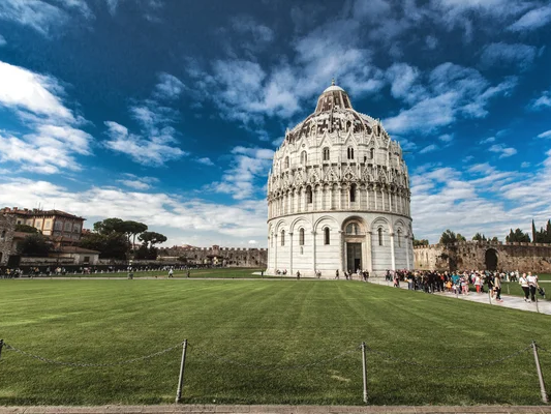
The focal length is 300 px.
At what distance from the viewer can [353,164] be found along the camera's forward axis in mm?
47916

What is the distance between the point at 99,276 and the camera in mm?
42172

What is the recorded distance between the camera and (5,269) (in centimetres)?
4295

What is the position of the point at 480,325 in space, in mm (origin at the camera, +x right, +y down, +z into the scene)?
(7697, 4435, 11151)

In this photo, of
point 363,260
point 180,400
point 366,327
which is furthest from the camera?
point 363,260

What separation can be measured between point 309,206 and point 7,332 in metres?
41.1

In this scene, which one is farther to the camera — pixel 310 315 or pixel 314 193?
pixel 314 193

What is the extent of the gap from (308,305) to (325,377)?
30.2 feet

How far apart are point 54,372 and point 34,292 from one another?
61.8ft

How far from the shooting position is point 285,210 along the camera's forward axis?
51155 mm

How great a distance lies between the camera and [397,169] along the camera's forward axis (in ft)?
165

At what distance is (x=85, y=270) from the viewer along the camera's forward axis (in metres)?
49.6

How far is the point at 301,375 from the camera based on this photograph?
6.76 meters

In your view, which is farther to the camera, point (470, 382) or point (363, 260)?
point (363, 260)

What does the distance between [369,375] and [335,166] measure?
142 ft

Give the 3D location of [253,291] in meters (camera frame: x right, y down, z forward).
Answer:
(-1.56, 6.22, 22.52)

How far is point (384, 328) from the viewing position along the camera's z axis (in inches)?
420

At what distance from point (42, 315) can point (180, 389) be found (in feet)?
34.3

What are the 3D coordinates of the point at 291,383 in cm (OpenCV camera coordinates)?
(34, 370, 637)

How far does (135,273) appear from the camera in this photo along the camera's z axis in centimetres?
5074

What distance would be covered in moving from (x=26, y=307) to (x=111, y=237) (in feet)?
234

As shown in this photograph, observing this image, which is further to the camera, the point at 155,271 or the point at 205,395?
the point at 155,271

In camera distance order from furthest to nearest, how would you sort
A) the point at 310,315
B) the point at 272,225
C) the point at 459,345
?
the point at 272,225, the point at 310,315, the point at 459,345
